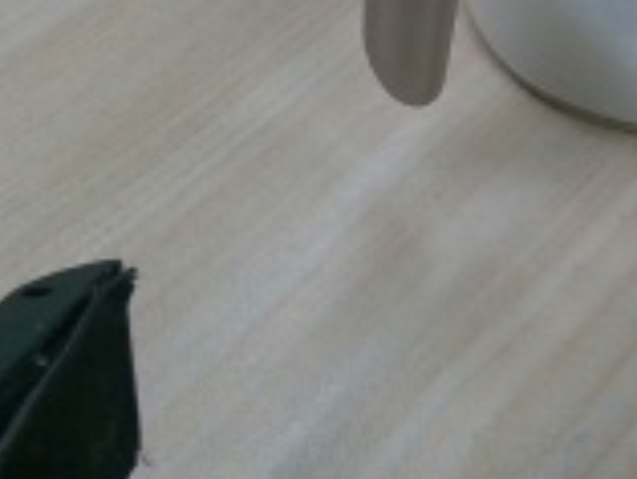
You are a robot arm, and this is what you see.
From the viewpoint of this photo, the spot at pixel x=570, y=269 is 14.8 cm away.
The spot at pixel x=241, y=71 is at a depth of 17.9 cm.
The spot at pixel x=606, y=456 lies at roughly 13.0 cm from the camera.
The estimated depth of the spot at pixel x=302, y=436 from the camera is 13.5 cm.
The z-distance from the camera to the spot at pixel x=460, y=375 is 13.9 cm.
